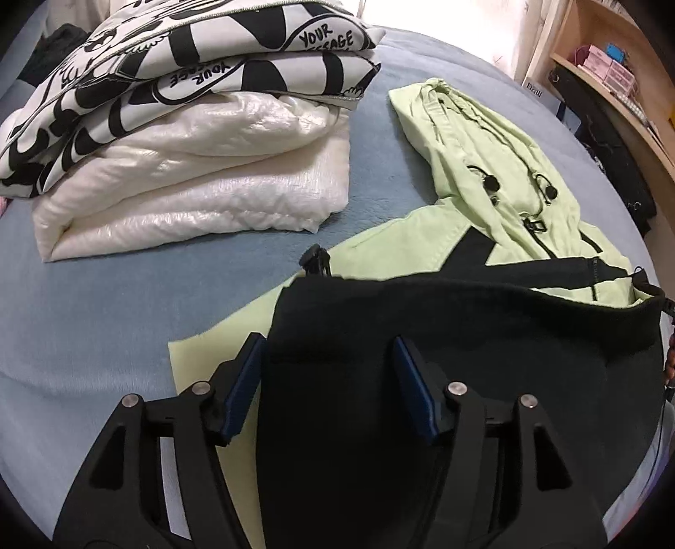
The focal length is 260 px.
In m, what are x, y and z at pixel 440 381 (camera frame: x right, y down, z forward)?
(0.037, 0.039, 0.078)

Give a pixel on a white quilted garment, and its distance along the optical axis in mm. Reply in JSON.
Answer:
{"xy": [202, 186], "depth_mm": 139}

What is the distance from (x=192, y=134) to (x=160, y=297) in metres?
0.099

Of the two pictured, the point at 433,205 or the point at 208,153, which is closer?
the point at 208,153

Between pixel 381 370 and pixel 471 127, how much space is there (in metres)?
0.318

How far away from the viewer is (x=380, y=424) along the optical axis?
0.103 meters

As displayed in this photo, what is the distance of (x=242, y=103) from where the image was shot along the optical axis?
0.382 ft

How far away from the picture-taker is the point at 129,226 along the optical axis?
0.135 m

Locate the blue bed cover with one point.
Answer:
[105,304]

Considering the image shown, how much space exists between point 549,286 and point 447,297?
131 millimetres

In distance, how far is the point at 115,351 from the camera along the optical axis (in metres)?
0.113

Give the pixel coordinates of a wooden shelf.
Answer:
(612, 76)

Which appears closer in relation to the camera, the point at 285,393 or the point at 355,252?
the point at 285,393

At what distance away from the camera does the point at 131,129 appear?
0.099m

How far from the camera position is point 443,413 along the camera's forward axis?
0.064 meters

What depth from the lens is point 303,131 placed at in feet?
0.464

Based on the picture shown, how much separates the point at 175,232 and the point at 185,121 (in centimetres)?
7.2

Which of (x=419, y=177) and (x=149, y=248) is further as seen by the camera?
(x=419, y=177)

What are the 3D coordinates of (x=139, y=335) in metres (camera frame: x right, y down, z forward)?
(-0.117, 0.041, 0.121)

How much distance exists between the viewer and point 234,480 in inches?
3.60
